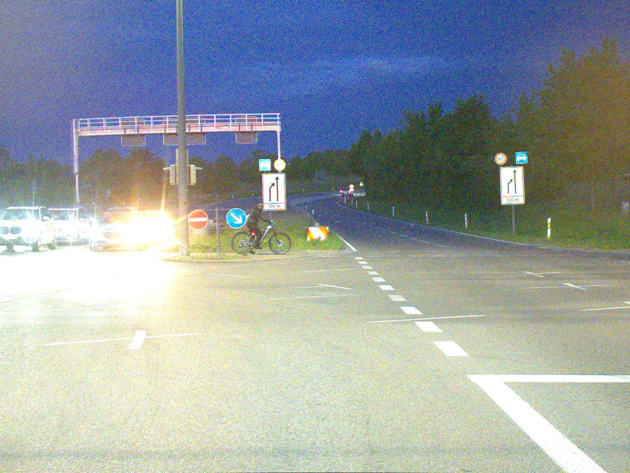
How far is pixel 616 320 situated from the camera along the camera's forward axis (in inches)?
757

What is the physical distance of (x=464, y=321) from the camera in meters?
18.7

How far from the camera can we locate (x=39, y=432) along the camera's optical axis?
9.28m

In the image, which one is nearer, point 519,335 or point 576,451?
point 576,451

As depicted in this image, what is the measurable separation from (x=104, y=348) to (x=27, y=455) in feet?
21.9

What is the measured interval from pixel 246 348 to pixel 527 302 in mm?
9112

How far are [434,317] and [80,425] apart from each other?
1065 cm

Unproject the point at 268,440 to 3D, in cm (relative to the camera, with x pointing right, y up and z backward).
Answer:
(-31, -134, -894)

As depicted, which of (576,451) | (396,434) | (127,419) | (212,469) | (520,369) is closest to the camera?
(212,469)

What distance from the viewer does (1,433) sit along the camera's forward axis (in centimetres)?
919

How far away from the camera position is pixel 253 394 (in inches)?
442

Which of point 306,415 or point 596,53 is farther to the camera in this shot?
point 596,53

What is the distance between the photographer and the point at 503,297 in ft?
78.7

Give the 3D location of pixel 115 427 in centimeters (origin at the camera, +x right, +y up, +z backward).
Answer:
(-140, -133, -949)

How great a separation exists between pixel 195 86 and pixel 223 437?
33772 mm

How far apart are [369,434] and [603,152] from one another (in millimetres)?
60106

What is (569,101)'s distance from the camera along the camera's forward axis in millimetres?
70982

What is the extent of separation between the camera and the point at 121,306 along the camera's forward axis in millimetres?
21574

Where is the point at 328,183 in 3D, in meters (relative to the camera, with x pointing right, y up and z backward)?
(0.72, 2.83, -72.88)

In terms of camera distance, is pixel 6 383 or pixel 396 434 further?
pixel 6 383

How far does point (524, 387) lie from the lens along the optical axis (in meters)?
11.6

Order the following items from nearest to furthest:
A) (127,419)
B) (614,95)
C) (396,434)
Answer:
(396,434), (127,419), (614,95)

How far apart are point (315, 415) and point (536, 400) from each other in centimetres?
194
